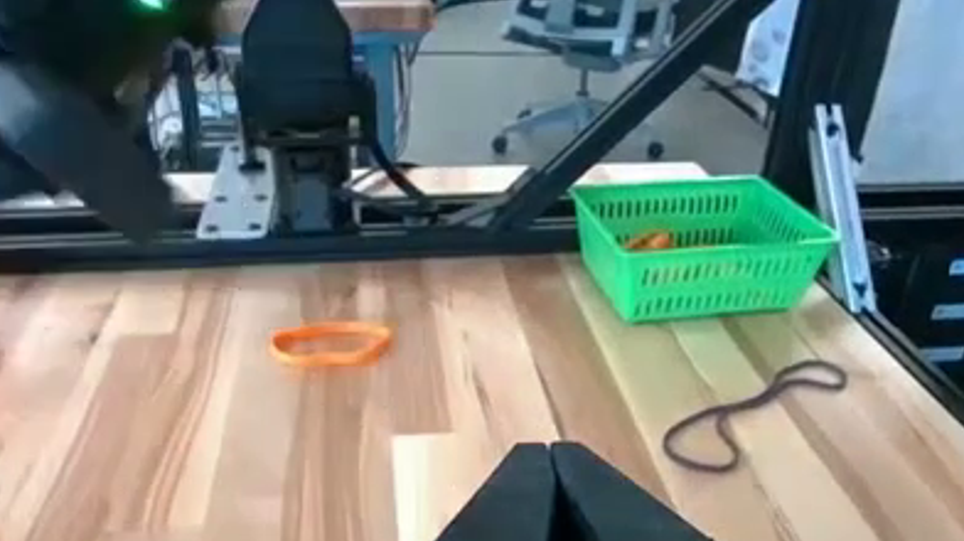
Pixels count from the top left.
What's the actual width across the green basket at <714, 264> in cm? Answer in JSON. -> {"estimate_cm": 16.1}
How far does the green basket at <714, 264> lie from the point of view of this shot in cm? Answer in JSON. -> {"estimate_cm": 50.2}
